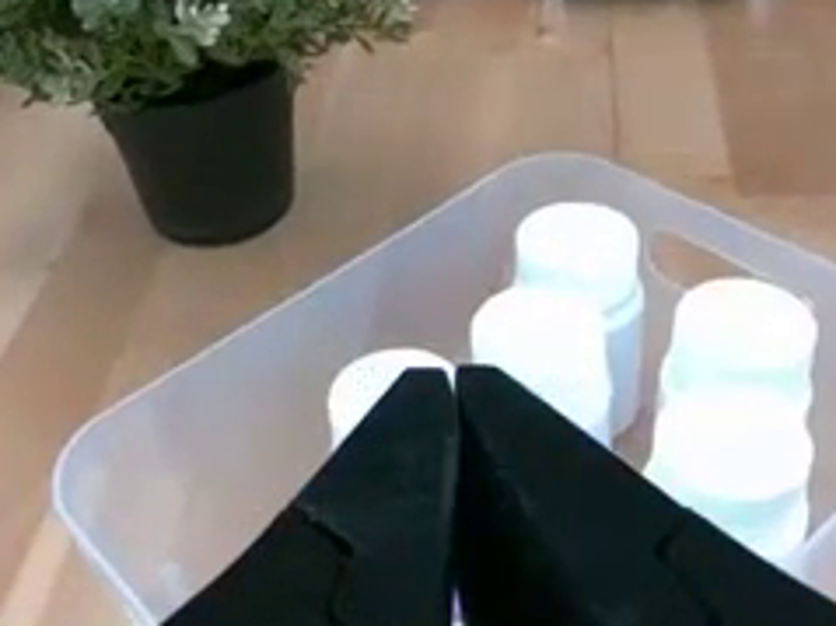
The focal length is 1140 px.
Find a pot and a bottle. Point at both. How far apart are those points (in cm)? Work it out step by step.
Pot: pixel (204, 141), depth ~ 43.3 cm
Bottle: pixel (536, 330), depth ~ 30.8 cm
Gap in the image plane ~ 11.9 cm
Depth gap = 43.3 - 30.8 = 12.5 cm
Total distance = sqrt(gap in the image plane**2 + depth gap**2) = sqrt(11.9**2 + 12.5**2) = 17.3 cm
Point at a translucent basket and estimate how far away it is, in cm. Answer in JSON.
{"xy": [187, 463], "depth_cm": 32.1}
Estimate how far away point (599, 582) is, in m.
0.065
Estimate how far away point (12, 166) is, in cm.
54.9
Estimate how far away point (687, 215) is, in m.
0.331
